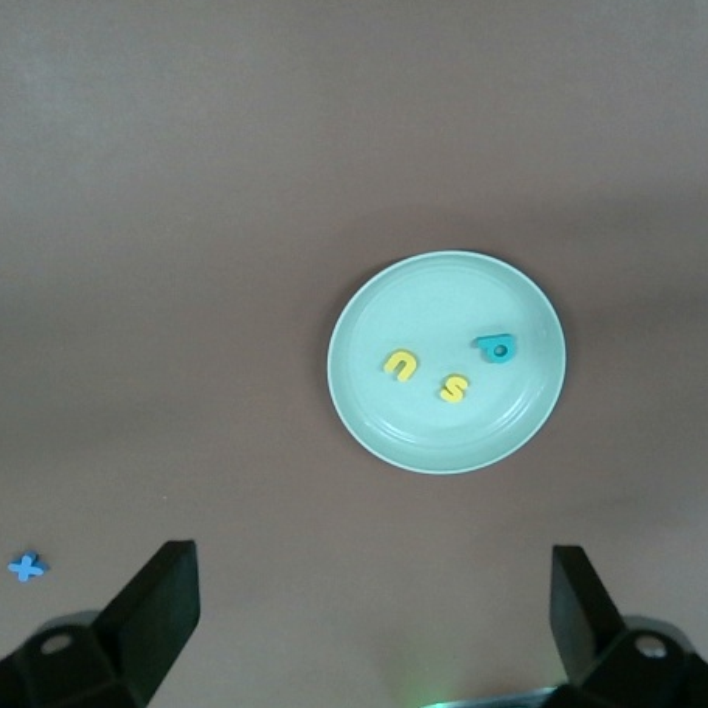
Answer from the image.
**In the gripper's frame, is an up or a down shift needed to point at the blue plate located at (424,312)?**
up

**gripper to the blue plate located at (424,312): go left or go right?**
right

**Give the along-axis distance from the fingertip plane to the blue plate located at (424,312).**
34.5 centimetres

